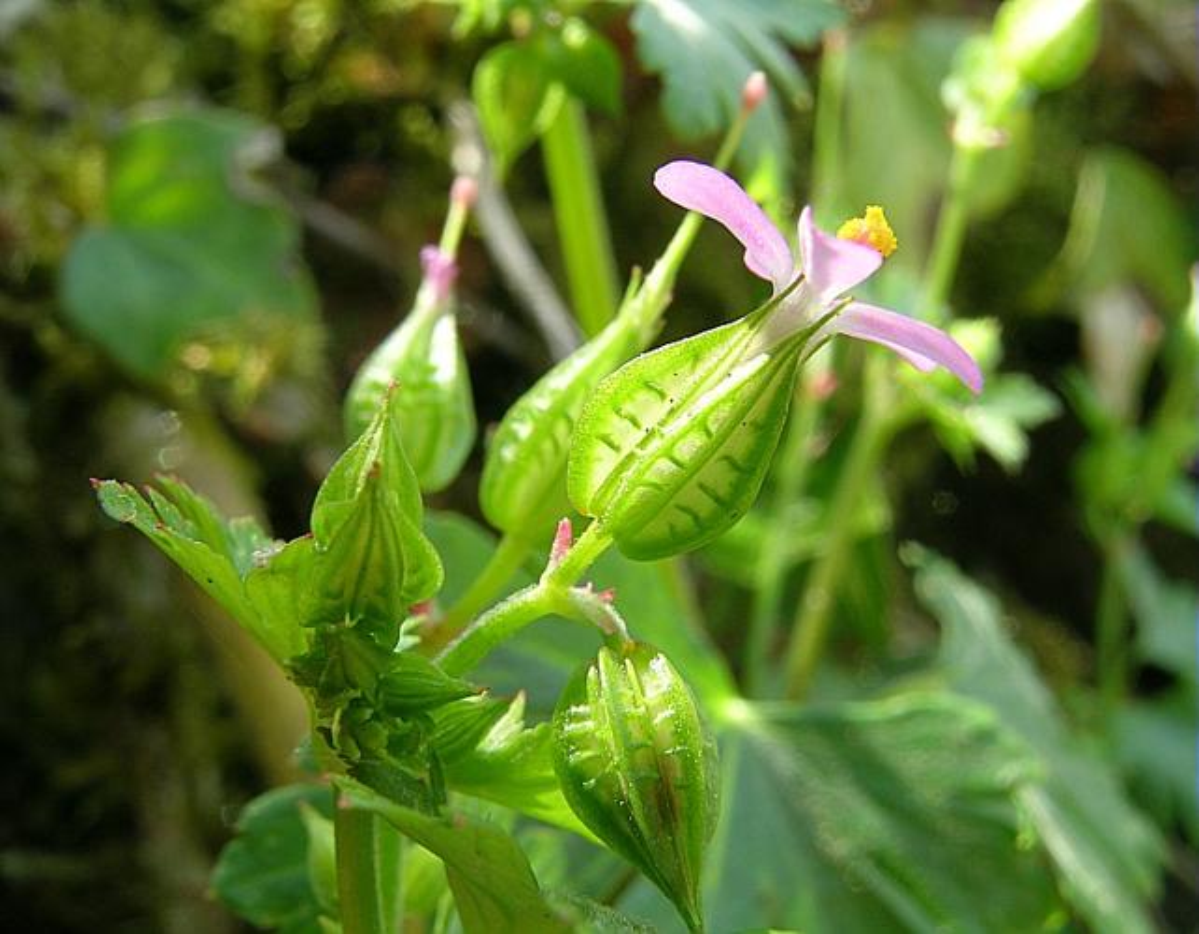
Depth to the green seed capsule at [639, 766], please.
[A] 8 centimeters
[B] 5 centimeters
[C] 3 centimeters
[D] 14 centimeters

B

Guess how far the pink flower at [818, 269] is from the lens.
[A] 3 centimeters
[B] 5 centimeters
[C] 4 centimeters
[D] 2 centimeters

B

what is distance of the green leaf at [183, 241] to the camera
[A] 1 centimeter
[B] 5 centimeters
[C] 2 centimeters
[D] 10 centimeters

D

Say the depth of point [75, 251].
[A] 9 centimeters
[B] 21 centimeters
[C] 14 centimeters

A

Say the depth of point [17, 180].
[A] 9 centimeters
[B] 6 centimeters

A

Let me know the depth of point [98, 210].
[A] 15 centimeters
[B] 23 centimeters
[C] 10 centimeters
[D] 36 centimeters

C

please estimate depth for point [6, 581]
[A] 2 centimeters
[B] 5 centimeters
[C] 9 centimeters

C

